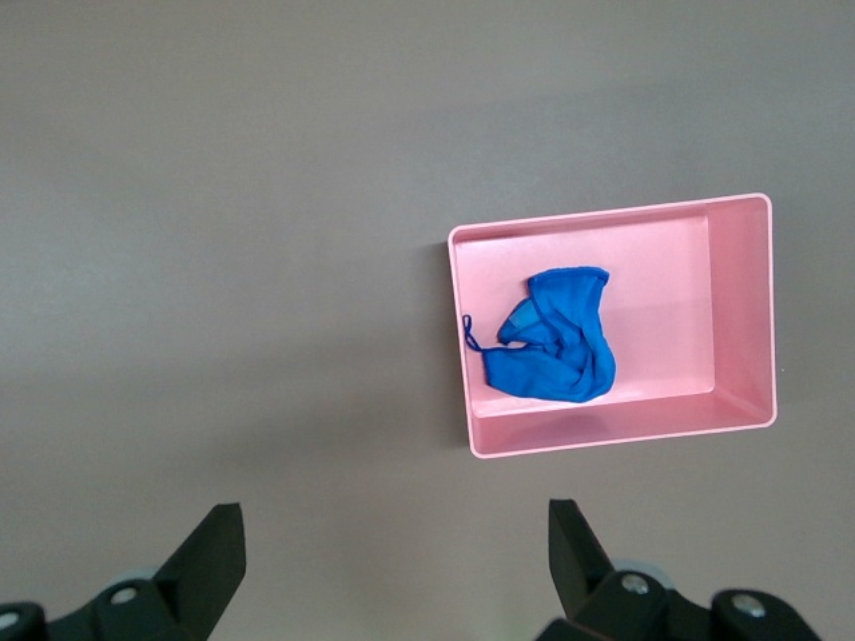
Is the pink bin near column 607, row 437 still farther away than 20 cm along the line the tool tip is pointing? Yes
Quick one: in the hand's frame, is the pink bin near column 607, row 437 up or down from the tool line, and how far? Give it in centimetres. Down: 10.8 cm
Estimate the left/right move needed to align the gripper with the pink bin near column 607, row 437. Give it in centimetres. Right: 20.4 cm
